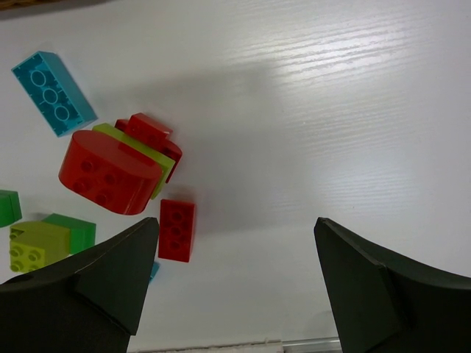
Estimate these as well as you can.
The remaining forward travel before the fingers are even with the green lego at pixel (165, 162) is 7.8 cm.
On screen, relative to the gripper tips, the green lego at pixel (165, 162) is higher.
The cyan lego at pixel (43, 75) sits 21.4 cm from the gripper's fingertips.
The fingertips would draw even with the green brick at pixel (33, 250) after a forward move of 3.9 cm.
